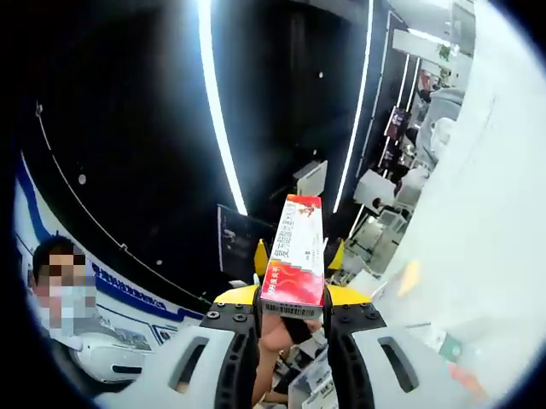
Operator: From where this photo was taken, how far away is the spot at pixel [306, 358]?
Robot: 1483 mm.
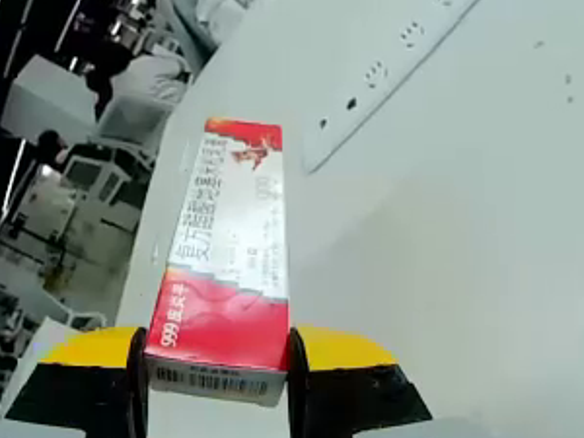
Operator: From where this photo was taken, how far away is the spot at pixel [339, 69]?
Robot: 352 mm.
